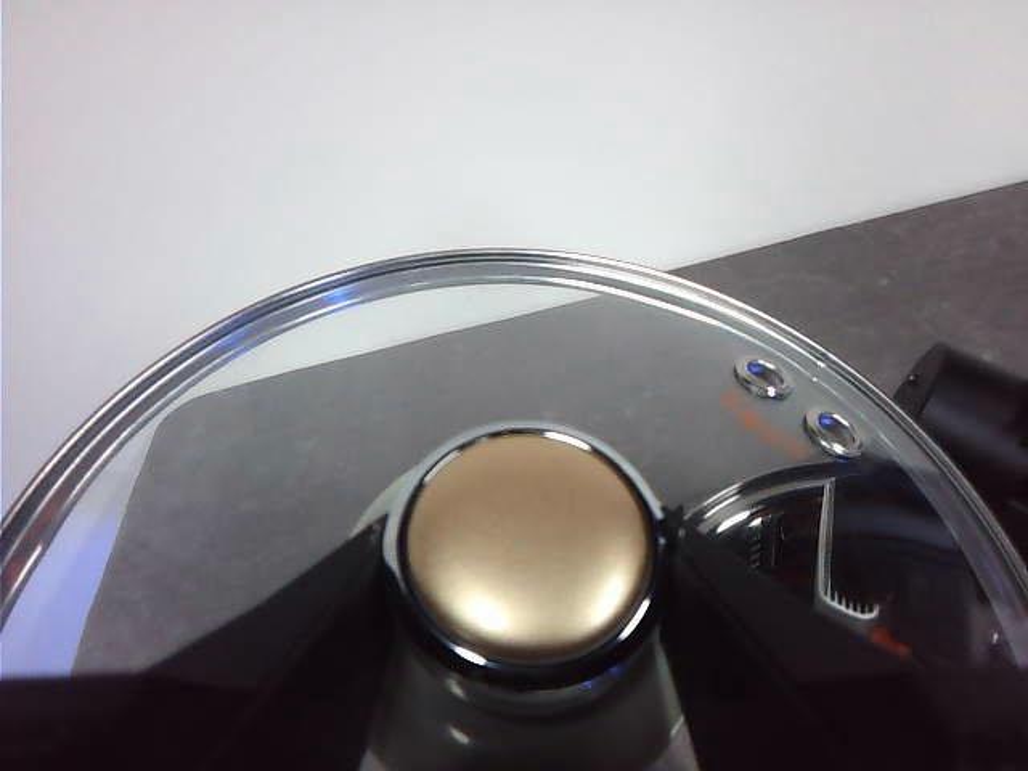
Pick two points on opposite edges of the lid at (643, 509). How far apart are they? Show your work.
Physical span ≈ 22.0 cm
Edges: (12, 509), (985, 509)
Span in pixels = 985 - 12 = 973 px
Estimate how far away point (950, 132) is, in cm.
89.0
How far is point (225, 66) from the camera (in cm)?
68.9
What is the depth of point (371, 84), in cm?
72.1
